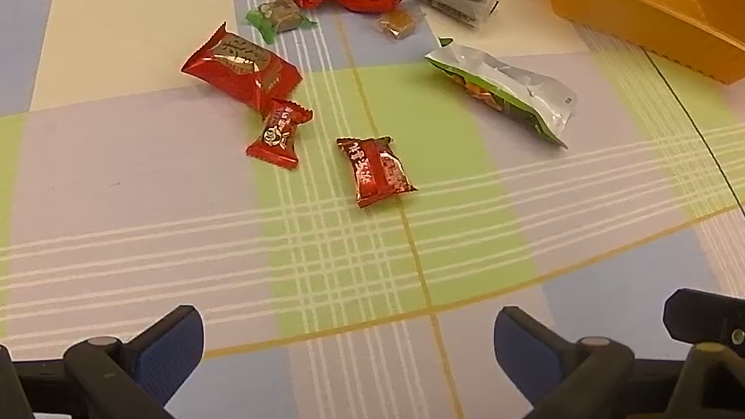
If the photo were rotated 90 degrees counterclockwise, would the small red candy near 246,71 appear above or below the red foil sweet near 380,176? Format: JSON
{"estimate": "below"}
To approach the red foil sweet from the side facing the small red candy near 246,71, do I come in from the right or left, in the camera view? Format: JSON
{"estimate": "left"}
